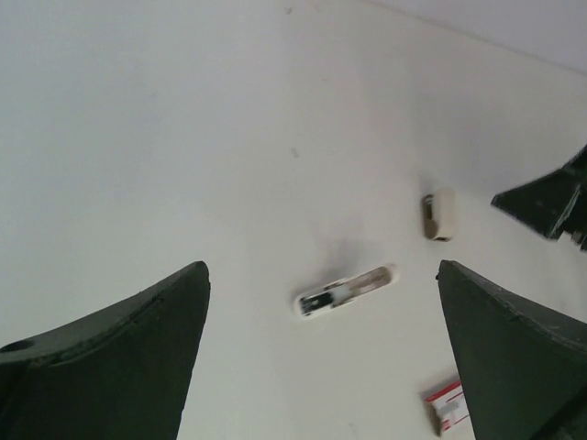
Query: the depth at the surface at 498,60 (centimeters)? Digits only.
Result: 67.6
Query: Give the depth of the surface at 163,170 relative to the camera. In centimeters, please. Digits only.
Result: 41.3
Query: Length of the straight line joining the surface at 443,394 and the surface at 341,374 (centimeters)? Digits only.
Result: 11.6
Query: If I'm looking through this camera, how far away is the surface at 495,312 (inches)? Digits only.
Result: 3.7
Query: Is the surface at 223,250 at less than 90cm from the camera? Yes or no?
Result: Yes
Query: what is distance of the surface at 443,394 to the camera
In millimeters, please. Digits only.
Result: 407
